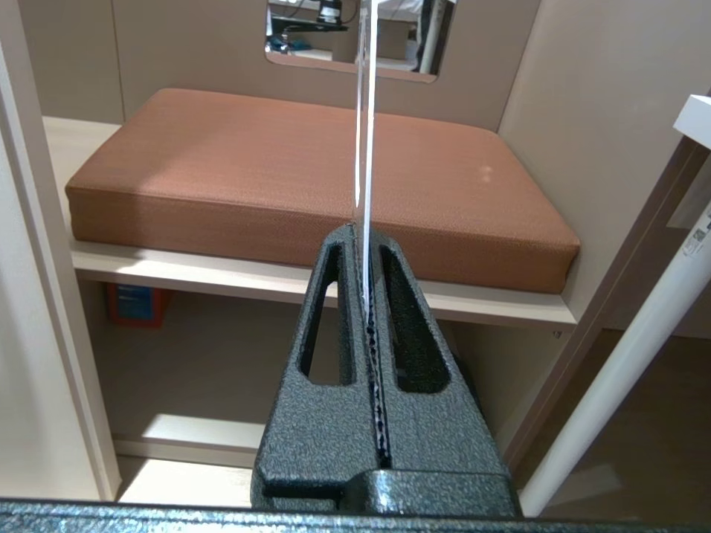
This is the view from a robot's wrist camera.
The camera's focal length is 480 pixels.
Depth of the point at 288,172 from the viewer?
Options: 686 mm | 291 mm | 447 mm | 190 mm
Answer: 686 mm
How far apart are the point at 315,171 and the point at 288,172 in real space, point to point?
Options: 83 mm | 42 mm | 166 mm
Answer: 42 mm
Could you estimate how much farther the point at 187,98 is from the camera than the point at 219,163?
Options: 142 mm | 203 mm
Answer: 203 mm
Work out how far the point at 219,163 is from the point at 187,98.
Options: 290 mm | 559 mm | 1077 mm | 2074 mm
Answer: 290 mm
